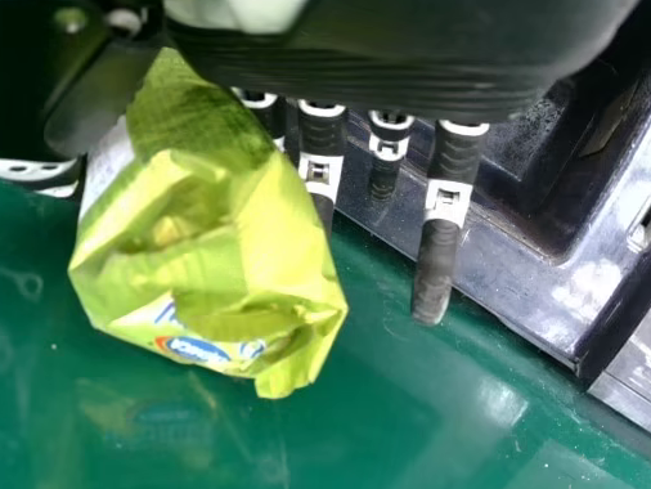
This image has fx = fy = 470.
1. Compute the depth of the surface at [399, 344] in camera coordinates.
16.9 cm
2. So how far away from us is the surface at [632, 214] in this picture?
18.8 cm
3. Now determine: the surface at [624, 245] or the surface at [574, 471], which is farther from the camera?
the surface at [624, 245]
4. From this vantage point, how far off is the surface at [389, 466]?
10.7 cm
